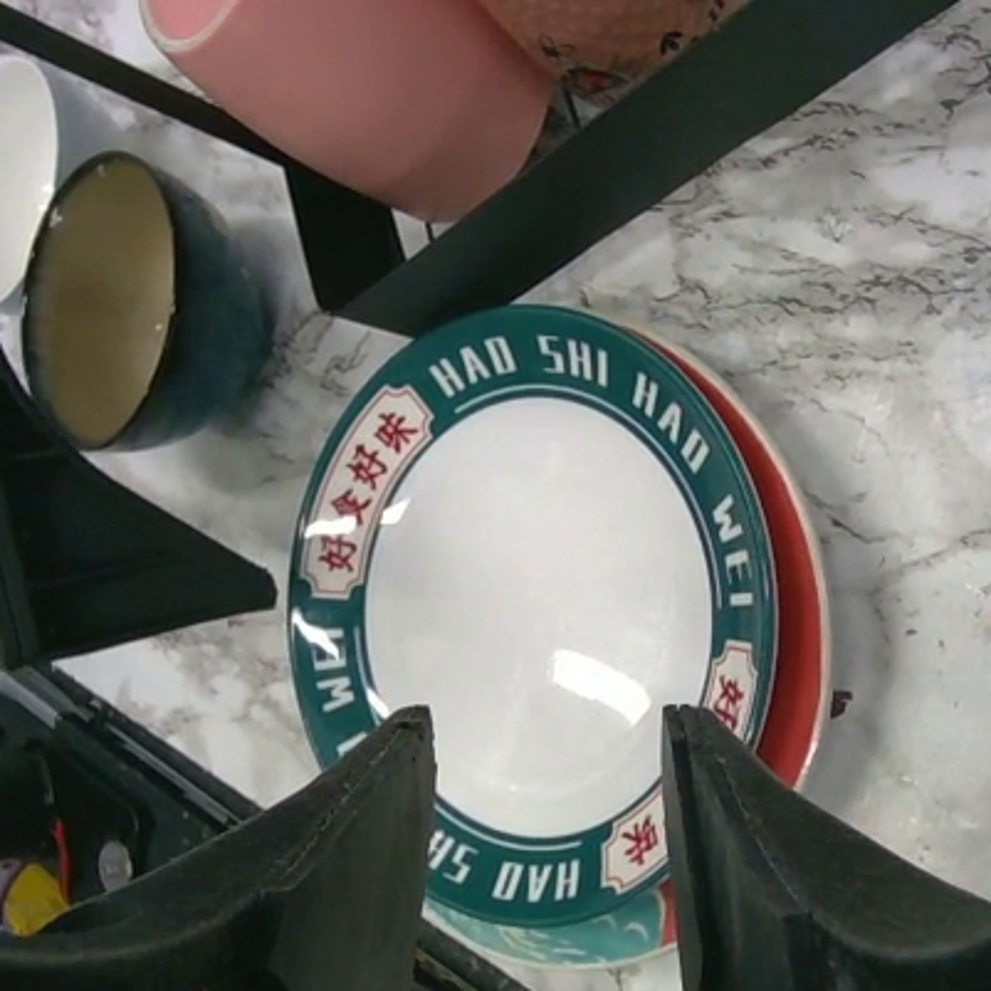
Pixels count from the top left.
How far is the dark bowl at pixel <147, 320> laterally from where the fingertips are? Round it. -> 17 cm to the left
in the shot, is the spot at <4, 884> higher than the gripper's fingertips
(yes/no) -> no
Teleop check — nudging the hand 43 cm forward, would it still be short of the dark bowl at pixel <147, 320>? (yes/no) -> no
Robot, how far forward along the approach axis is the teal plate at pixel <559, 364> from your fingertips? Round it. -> 18 cm
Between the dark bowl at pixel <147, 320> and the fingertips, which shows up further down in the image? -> the fingertips
